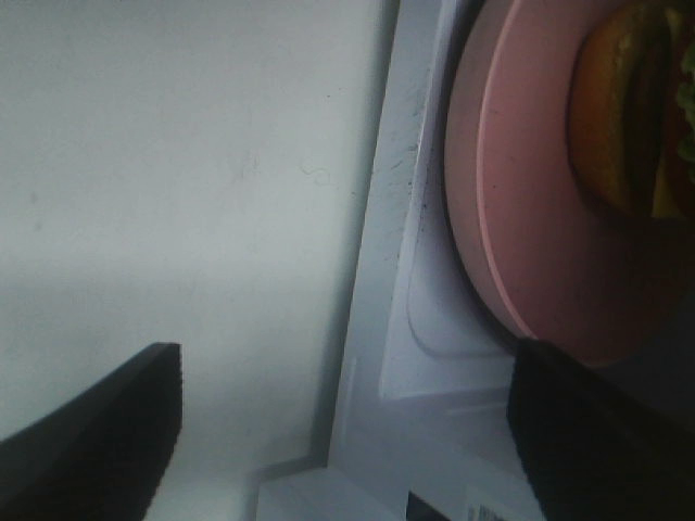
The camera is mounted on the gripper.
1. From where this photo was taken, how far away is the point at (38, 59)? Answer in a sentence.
The camera depth at the point at (38, 59) is 175 mm.
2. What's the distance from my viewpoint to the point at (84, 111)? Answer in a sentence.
The point at (84, 111) sits 185 mm from the camera.
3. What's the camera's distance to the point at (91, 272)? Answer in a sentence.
Measured from the camera, the point at (91, 272) is 193 mm away.
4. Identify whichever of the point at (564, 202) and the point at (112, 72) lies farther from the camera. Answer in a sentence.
Depth comparison of the point at (564, 202) and the point at (112, 72): the farther is the point at (564, 202).
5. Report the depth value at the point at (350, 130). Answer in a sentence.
From the lens, the point at (350, 130) is about 254 mm away.
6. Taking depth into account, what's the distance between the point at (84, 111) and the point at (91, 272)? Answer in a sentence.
The point at (84, 111) and the point at (91, 272) sit about 56 mm from each other.
